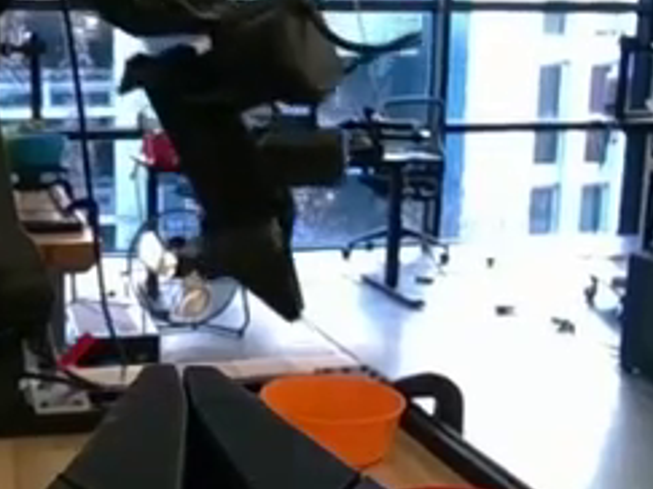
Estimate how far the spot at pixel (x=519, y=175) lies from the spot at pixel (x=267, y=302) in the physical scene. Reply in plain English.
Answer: The spot at pixel (x=519, y=175) lies at a distance from the spot at pixel (x=267, y=302) of about 16.9 ft.
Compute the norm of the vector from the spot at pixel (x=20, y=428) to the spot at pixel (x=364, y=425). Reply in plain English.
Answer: Going straight from the spot at pixel (x=20, y=428) to the spot at pixel (x=364, y=425) covers 1.0 ft.
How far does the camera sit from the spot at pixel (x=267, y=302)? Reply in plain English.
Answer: The camera sees the spot at pixel (x=267, y=302) at a depth of 2.1 ft.
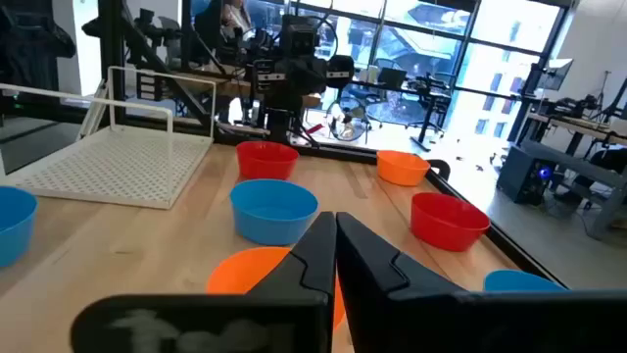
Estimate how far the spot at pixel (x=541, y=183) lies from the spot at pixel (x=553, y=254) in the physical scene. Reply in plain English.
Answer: The spot at pixel (x=541, y=183) lies at a distance from the spot at pixel (x=553, y=254) of about 3.9 ft.
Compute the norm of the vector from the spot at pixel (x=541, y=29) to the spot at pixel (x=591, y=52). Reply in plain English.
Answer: Going straight from the spot at pixel (x=541, y=29) to the spot at pixel (x=591, y=52) covers 2.3 ft.
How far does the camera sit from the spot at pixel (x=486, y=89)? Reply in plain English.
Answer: The camera sees the spot at pixel (x=486, y=89) at a depth of 15.8 ft.
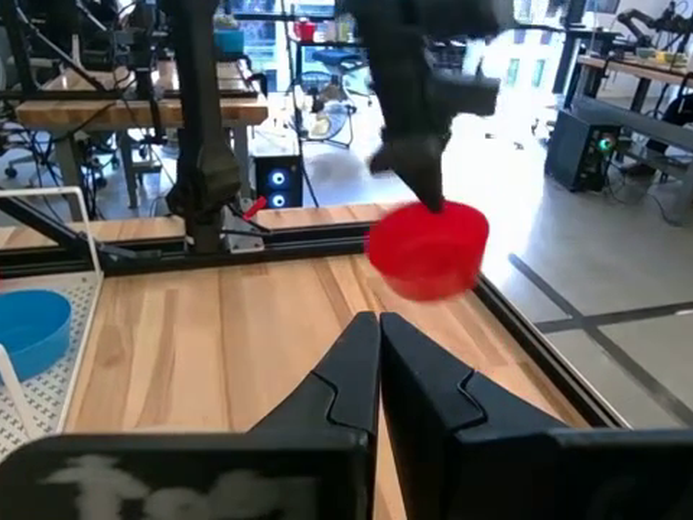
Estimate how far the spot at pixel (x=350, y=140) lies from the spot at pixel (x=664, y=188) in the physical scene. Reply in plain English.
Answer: The spot at pixel (x=350, y=140) lies at a distance from the spot at pixel (x=664, y=188) of about 8.5 ft.
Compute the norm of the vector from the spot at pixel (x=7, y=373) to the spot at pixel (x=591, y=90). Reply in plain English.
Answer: Going straight from the spot at pixel (x=7, y=373) to the spot at pixel (x=591, y=90) covers 13.7 ft.
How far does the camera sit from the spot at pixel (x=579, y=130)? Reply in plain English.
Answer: The camera sees the spot at pixel (x=579, y=130) at a depth of 11.1 ft.
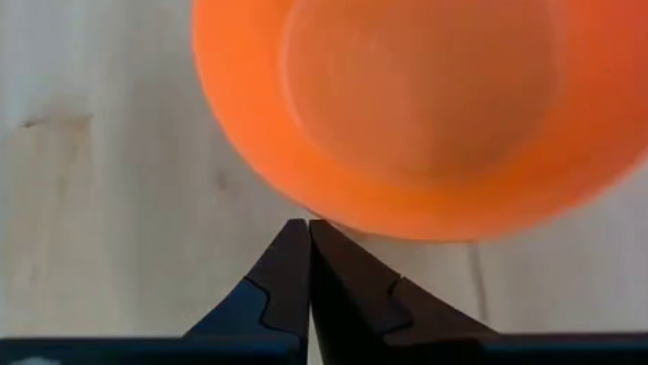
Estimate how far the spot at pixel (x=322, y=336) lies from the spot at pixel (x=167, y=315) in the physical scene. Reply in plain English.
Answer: The spot at pixel (x=322, y=336) lies at a distance from the spot at pixel (x=167, y=315) of about 0.3 ft.
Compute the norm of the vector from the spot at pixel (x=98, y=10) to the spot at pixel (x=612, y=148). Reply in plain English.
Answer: Going straight from the spot at pixel (x=98, y=10) to the spot at pixel (x=612, y=148) covers 0.6 ft.
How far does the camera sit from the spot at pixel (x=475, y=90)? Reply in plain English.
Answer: The camera sees the spot at pixel (x=475, y=90) at a depth of 0.5 ft.
